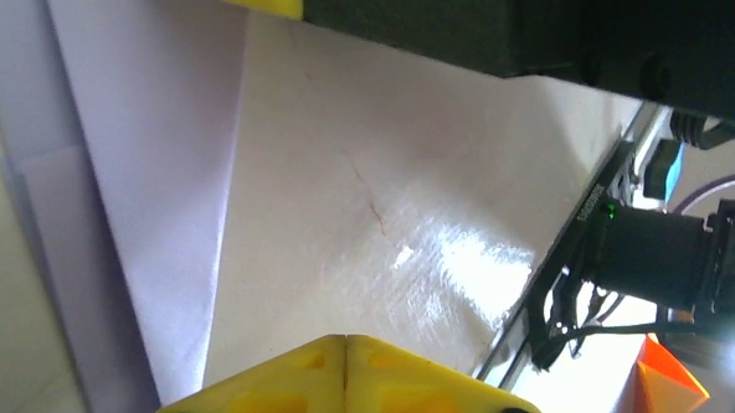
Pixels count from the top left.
**Question:** Left or right: which way must the jaws travel to line up with the paper near <152, 50>?
**Answer:** Left!

**Question:** how much further does the gripper need to advance to be level with the paper near <152, 50>
**Answer:** It's 27 millimetres.

